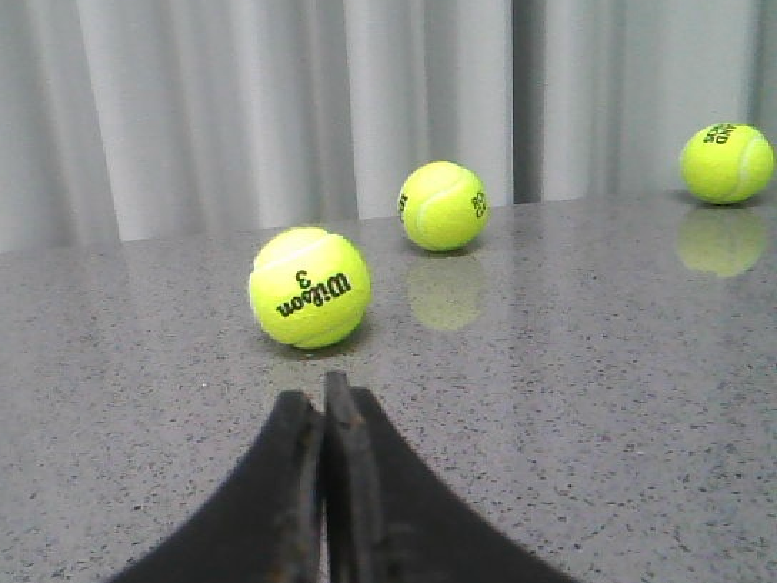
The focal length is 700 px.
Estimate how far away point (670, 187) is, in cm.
67.2
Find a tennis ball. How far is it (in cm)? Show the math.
Location: (309, 289)
Edges: (249, 287), (370, 287)
Size in pixels = 370 - 249 = 121 px
Real size ≈ 6.7 cm
Distance = focal length · real size / size in pixels = 700 · 6.7 / 121 = 38.8 cm
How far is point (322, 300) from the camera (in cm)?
36.8
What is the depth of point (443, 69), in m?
0.645
